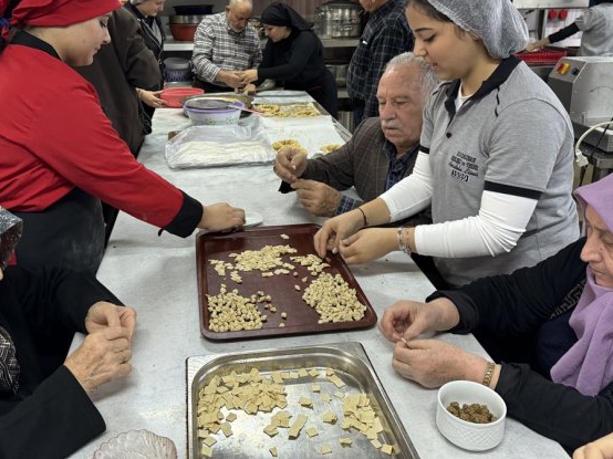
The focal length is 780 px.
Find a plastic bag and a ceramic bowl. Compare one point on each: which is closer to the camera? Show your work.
Plastic bag: at (219, 146), depth ≈ 300.4 cm
Ceramic bowl: at (465, 427), depth ≈ 134.8 cm
Compare the depths: 134.8 < 300.4
Closer: ceramic bowl
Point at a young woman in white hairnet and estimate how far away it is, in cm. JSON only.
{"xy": [473, 143], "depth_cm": 182.4}
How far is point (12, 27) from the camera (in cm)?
200.2
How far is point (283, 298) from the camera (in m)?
1.80
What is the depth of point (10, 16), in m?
2.01
